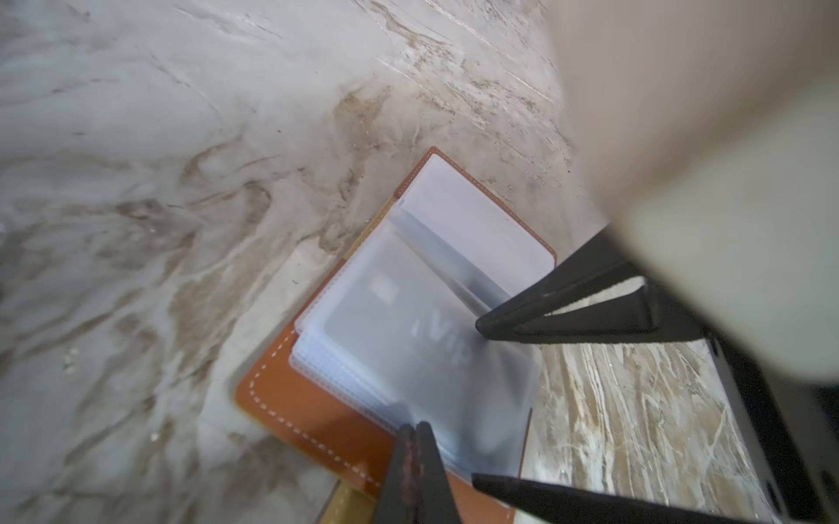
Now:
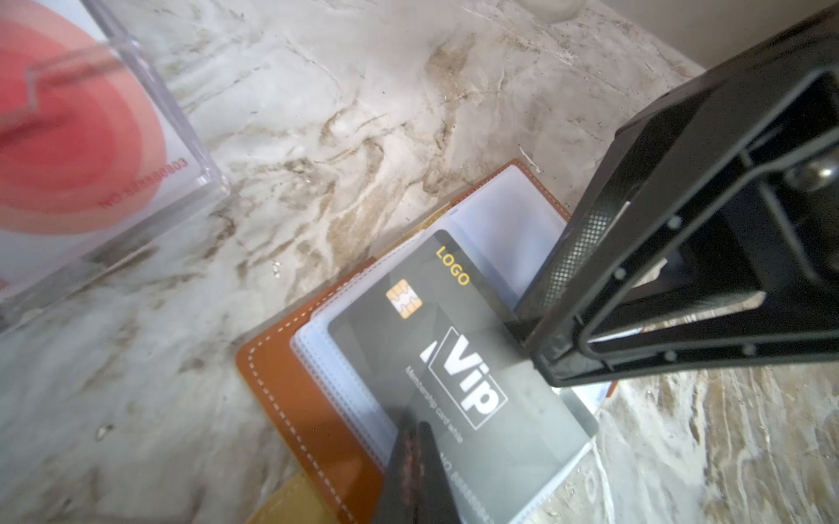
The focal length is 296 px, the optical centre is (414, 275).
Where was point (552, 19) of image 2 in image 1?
[466, 86]
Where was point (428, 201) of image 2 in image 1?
[324, 260]
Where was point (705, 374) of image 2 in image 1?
[610, 440]
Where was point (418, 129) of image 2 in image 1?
[319, 175]
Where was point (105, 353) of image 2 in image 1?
out of view
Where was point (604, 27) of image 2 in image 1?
[512, 101]
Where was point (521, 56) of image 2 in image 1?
[437, 115]
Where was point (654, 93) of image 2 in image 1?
[553, 163]
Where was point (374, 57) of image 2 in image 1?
[272, 91]
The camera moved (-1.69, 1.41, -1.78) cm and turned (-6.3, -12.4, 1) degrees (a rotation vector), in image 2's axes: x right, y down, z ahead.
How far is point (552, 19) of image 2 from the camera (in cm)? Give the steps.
Match in image 1: (466, 86)
Lens distortion: small, but non-square pixels can throw off triangulation
Depth ≈ 22.7 cm
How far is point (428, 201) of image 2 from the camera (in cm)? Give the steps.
Match in image 1: (324, 260)
Lens distortion: small
Corrected for the turn = (324, 260) rotated by (6.3, 12.4, -1) degrees = (390, 229)
Parallax in x = 390 − 428 = -38 px
Pixels from centre = 390 − 414 = -24 px
Depth = (focal length × move right − pixels from centre × move ahead) ÷ parallax = (296 × (-1.69) − (-24) × (-1.78)) ÷ (-38) = (-500.24 − 42.72) ÷ (-38) = -542.96 ÷ (-38) = 14.3 cm
